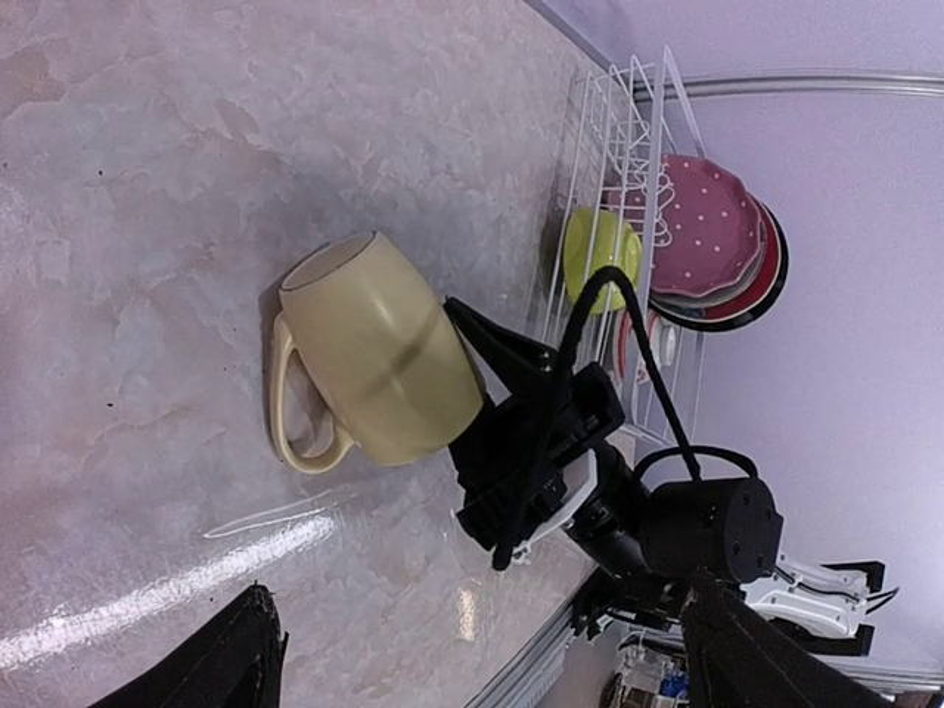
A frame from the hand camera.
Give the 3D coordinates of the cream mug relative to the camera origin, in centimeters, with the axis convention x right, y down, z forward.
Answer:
(-4.6, -0.9, 23.6)
